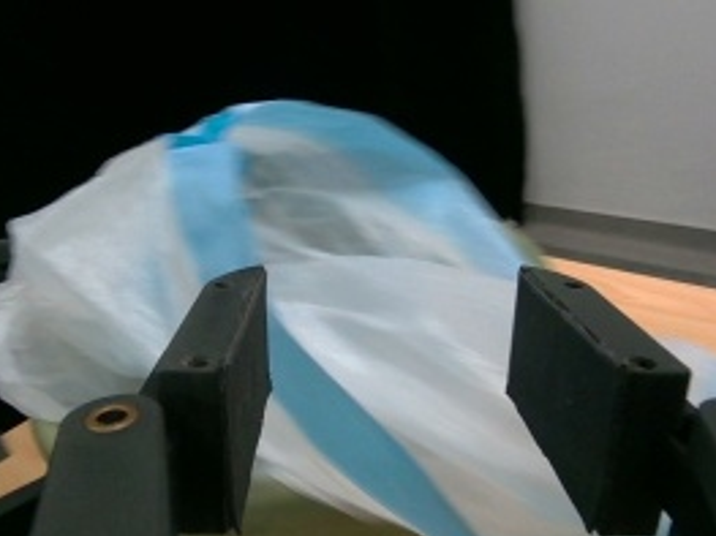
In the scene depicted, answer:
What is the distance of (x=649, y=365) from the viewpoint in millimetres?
74

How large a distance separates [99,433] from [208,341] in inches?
0.75

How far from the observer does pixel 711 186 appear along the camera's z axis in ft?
5.579

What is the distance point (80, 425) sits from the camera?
6.4cm

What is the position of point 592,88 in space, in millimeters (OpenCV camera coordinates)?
(697, -536, 1794)

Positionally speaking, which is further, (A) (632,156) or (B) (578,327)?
(A) (632,156)

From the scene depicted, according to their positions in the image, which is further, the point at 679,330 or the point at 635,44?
the point at 635,44

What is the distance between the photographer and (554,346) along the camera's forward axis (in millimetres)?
89

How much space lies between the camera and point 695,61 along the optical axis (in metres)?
1.590

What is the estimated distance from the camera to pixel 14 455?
19.60 inches

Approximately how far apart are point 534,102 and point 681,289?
150.9cm

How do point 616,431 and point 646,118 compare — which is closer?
point 616,431

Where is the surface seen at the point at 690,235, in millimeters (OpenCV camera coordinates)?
(984, -97, 1782)

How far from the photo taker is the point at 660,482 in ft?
0.245

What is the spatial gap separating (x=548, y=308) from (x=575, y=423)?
0.017 metres

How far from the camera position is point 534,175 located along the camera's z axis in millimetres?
2050

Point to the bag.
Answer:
[377,292]
